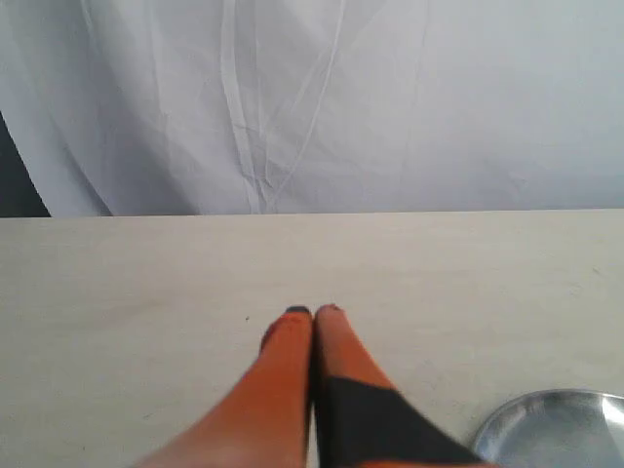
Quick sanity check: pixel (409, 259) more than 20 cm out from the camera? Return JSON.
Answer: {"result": true}
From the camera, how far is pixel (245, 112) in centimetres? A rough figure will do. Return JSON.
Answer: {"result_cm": 76}
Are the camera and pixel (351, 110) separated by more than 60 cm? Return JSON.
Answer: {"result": true}
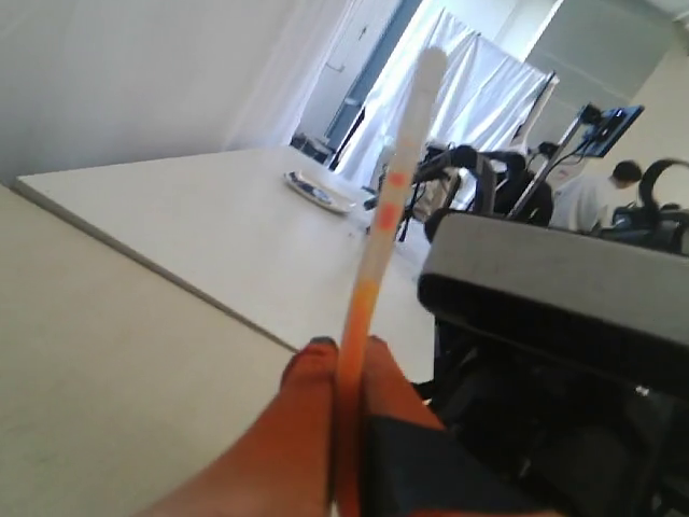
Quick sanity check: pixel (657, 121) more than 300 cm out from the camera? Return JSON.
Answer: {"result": true}
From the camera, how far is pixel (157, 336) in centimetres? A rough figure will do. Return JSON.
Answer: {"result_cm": 55}
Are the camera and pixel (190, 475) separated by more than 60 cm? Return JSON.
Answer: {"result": false}
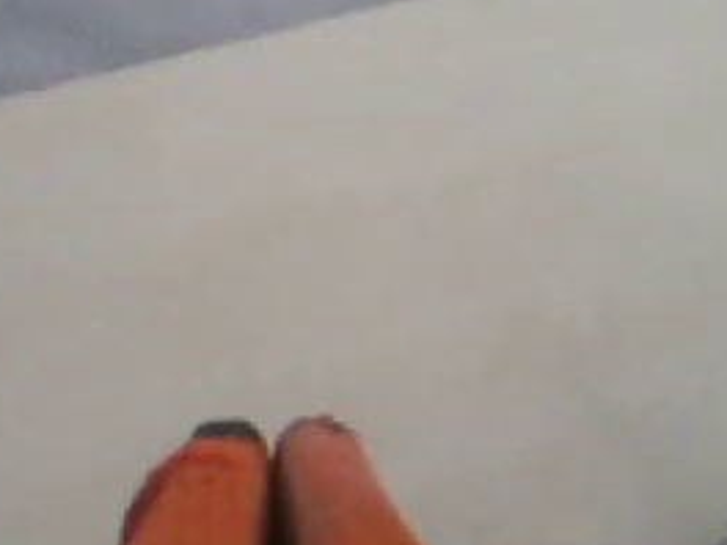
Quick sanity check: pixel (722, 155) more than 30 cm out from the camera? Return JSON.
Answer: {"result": true}
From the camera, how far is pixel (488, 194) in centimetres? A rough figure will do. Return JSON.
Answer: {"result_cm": 58}
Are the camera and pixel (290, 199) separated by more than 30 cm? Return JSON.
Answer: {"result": true}
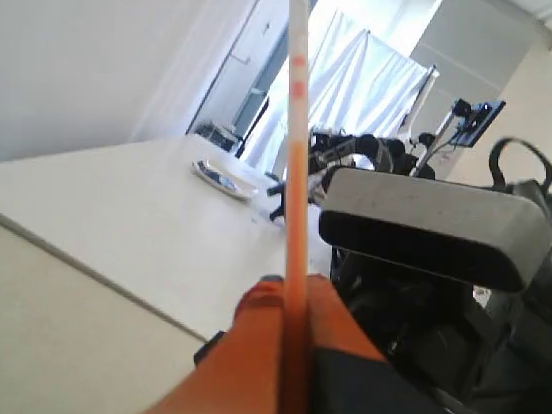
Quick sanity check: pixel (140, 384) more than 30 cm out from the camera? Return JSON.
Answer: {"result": true}
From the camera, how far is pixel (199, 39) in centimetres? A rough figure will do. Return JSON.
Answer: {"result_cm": 184}
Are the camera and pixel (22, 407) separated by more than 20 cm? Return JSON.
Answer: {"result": true}
